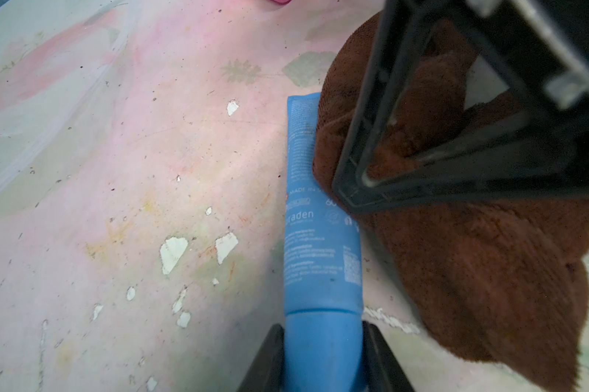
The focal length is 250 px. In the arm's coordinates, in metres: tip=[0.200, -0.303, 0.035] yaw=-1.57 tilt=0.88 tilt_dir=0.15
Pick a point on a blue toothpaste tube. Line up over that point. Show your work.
Blue toothpaste tube: at (317, 309)
Where the gripper would land: (323, 325)
Gap right in the image: about 0.001 m
Gap up in the image: about 0.006 m
Image right, in the arm's axes = (cos(yaw), sin(yaw)) = (cos(-1.57), sin(-1.57)) = (0.001, -1.000)
Image up, in the arm's axes = (-sin(yaw), cos(yaw)) = (1.000, 0.001)
Move = gap right * image right + gap up * image up = 0.001 * (0.001, -1.000) + 0.006 * (1.000, 0.001) = (0.006, -0.001) m
New position = tip + move = (0.200, -0.303) + (0.006, -0.001) = (0.206, -0.304) m
Distance to move = sqrt(0.006^2 + (-0.001)^2) = 0.006 m
Lined up before moving (within 0.02 m)? 0.006 < 0.02, so yes
